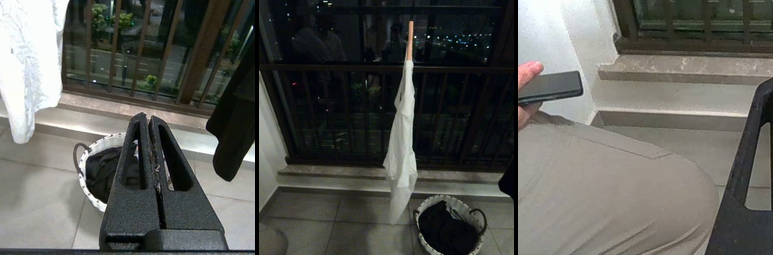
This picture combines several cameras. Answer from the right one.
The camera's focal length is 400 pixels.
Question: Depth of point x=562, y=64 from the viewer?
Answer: Roughly 52.2 inches from the viewpoint.

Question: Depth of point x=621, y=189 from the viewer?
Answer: Roughly 21.8 inches from the viewpoint.

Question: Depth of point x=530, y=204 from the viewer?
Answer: Roughly 20.6 inches from the viewpoint.

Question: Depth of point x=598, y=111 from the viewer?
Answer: Roughly 61.5 inches from the viewpoint.

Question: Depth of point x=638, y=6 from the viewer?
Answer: Roughly 54.2 inches from the viewpoint.

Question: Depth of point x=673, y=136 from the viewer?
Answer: Roughly 58.9 inches from the viewpoint.

